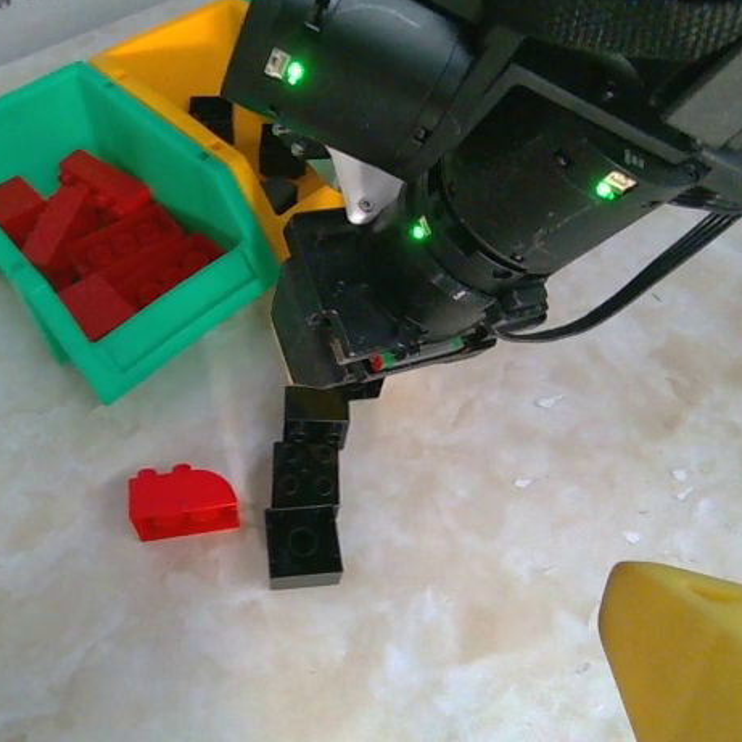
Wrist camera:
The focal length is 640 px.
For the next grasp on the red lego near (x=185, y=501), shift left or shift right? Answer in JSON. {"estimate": "left"}
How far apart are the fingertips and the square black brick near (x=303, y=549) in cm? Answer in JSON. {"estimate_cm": 18.8}
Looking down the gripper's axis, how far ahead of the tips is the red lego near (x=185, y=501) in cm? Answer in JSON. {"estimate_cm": 15.3}
